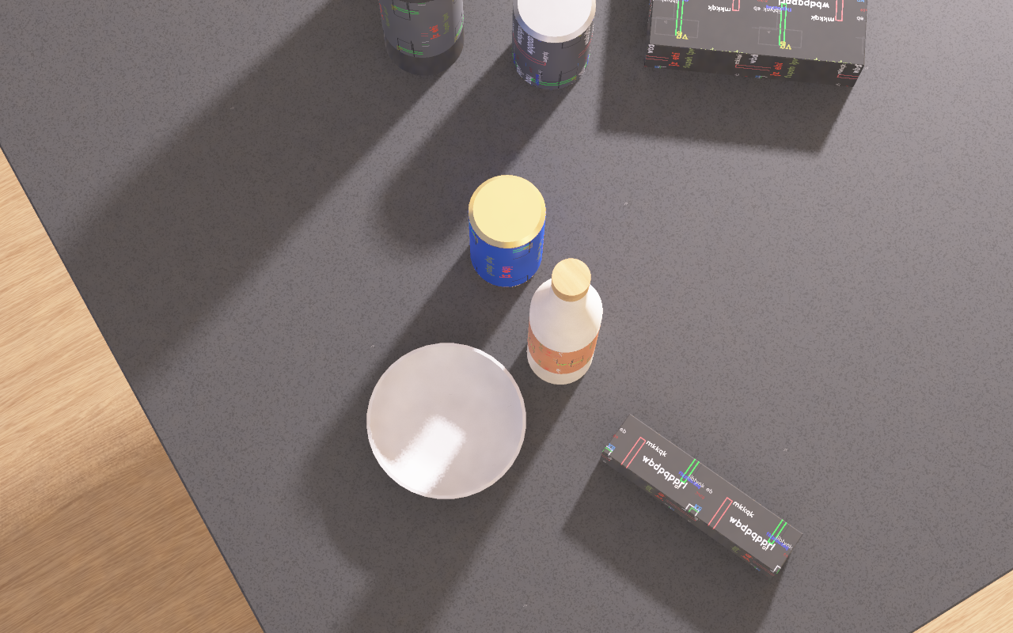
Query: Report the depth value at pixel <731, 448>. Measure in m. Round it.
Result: 1.4 m
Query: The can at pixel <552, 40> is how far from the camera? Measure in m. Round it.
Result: 1.4 m
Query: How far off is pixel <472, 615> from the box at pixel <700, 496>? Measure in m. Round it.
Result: 0.2 m
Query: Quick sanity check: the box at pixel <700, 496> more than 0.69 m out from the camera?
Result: yep
